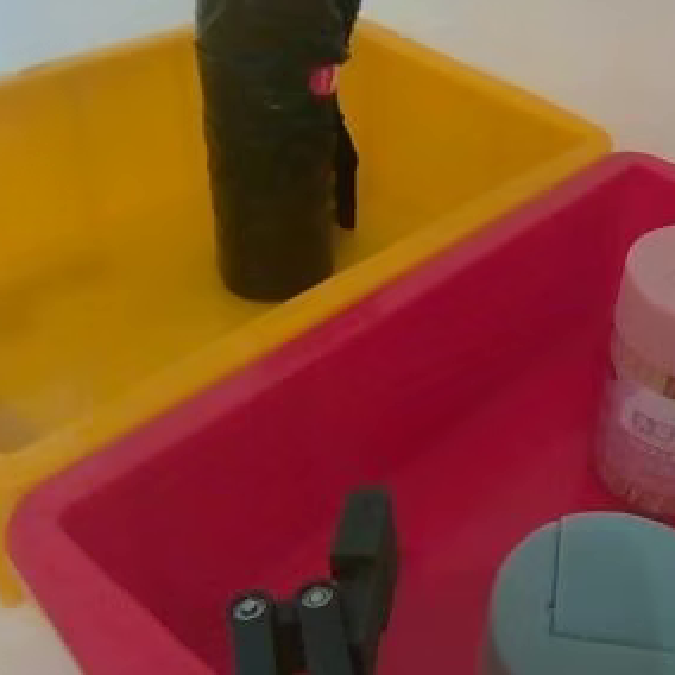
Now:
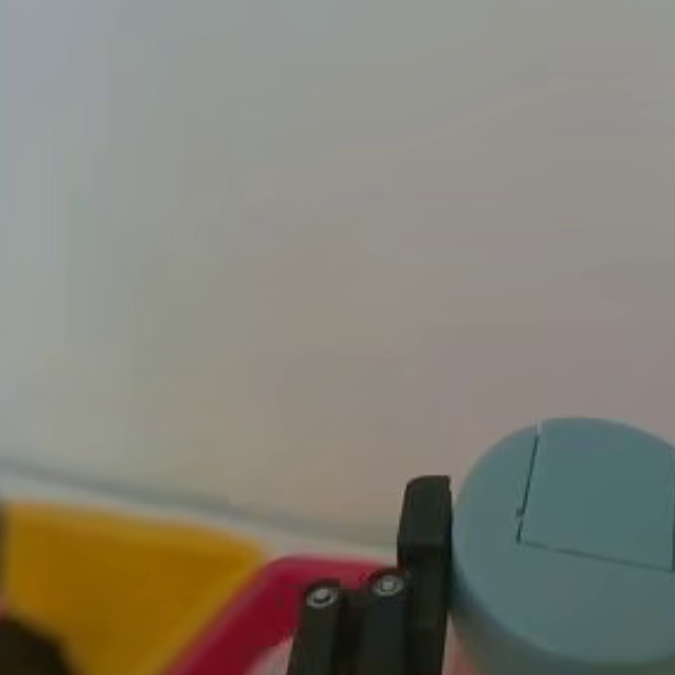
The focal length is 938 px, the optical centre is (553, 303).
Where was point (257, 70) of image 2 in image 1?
out of view
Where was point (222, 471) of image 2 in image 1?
[521, 70]
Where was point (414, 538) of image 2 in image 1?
on the gripper
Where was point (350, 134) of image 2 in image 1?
out of view
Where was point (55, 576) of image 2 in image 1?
[350, 101]
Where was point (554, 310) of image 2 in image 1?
out of view
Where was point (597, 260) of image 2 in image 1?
out of view
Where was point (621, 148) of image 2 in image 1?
out of view
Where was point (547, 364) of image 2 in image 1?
out of view
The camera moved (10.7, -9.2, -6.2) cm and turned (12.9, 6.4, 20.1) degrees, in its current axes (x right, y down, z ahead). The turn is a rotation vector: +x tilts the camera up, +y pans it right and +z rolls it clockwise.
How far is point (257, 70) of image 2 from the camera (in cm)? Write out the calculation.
Same point in image 1: out of view, so can't triangulate
Depth by eye ≈ 41.2 cm
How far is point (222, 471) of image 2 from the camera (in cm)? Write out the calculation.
Same point in image 1: (521, 70)
Lens distortion: small
Corrected for the turn = (521, 70) rotated by (-12.9, -6.4, -20.1) degrees = (378, 323)
Shift in x = 378 − 222 = 156 px
Pixels from centre = 378 − 553 = -175 px
Depth = (focal length × move right − pixels from centre × move ahead) ÷ shift = (938 × 10.7 − (-175) × (-6.2)) ÷ 156 = (10036.6 − 1085) ÷ 156 = 8951.6 ÷ 156 = 57.4 cm
